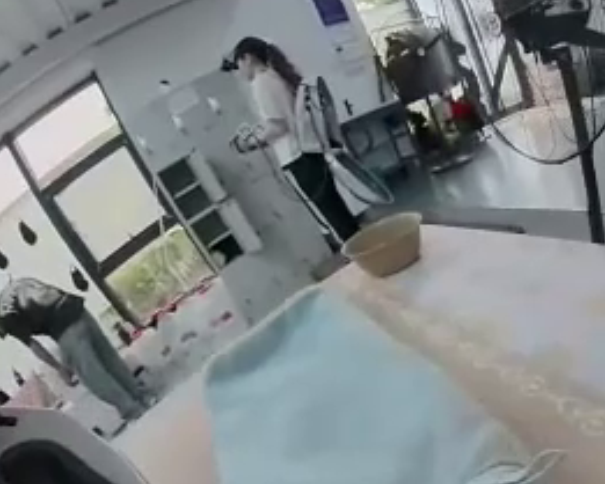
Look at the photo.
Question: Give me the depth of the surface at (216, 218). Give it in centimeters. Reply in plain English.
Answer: The estimated depth of the surface at (216, 218) from the camera is 296.2 centimeters.

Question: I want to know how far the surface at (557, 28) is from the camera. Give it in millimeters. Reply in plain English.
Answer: The distance from the camera to the surface at (557, 28) is 631 millimeters.

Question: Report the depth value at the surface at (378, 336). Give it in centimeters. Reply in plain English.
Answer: The camera is separated from the surface at (378, 336) by 27.2 centimeters.

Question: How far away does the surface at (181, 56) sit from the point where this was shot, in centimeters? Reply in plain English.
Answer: The surface at (181, 56) is at a depth of 317.2 centimeters.

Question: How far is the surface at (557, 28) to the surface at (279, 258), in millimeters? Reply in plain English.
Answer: Going straight from the surface at (557, 28) to the surface at (279, 258) covers 2630 millimeters.

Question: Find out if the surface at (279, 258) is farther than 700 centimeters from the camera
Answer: no

